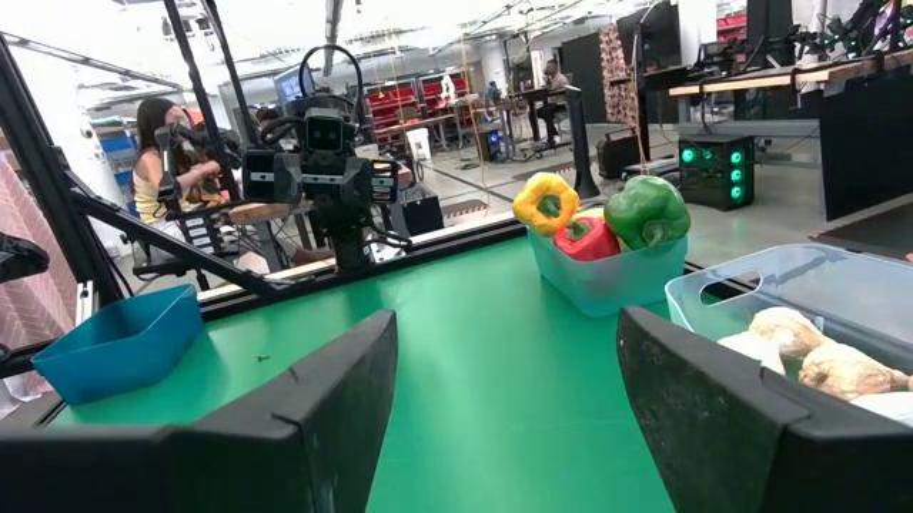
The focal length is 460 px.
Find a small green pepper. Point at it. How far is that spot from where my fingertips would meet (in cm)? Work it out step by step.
Where the fingertips would meet: pixel (501, 333), depth ~ 10.9 cm
Small green pepper: pixel (648, 218), depth ~ 46.1 cm
Forward = object depth - fingertip depth = 46.1 - 10.9 = 35.2 cm
Right of the fingertips ~ 18.2 cm
Down from the fingertips ~ -5.5 cm
Straight-line distance = sqrt(forward**2 + right**2 + down**2) = sqrt(35.2**2 + 18.2**2 + (-5.5)**2) = 40.0 cm
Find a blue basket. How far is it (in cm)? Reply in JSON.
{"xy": [121, 349], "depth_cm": 52.6}
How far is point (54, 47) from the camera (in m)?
3.487
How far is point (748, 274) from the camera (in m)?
0.377
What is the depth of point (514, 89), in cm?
463.1
